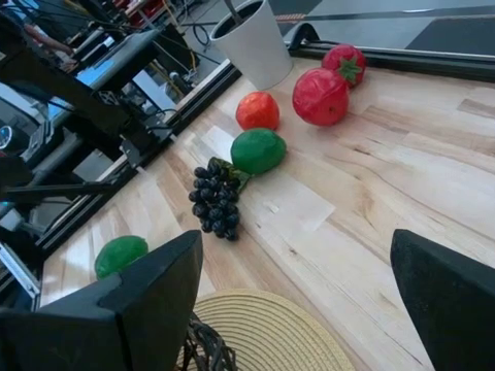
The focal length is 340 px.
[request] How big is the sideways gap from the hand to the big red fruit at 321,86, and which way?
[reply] Right 6.2 centimeters.
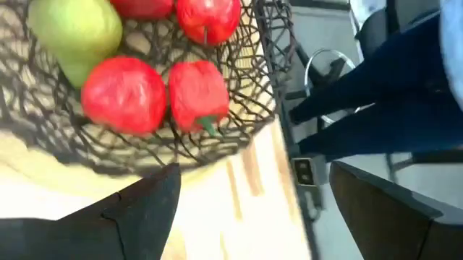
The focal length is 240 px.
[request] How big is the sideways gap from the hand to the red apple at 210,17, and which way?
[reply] Left 3.8 centimeters.
